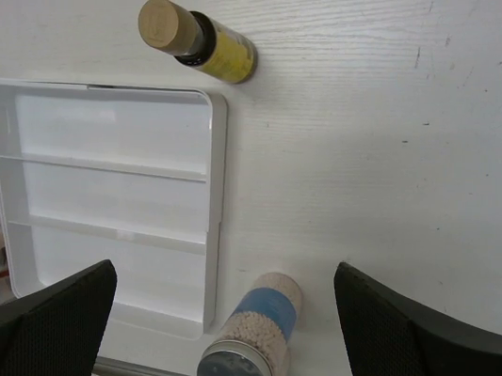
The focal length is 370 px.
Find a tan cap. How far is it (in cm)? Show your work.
Position in the image: (167, 25)
Edge pixels: (139, 13), (194, 40)
Size in the image = sqrt((194 - 139)^2 + (40 - 13)^2) = 61 px
Real size ≈ 3.5 cm
Depth = focal length * real size / size in the image = 370 * 3.5 / 61 = 21.2 cm
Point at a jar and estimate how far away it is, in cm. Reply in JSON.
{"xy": [240, 368], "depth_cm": 26.7}
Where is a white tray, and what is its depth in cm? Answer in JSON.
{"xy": [110, 171], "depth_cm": 42.2}
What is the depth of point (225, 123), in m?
0.370
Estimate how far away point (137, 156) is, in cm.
40.6
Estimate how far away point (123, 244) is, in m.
0.446
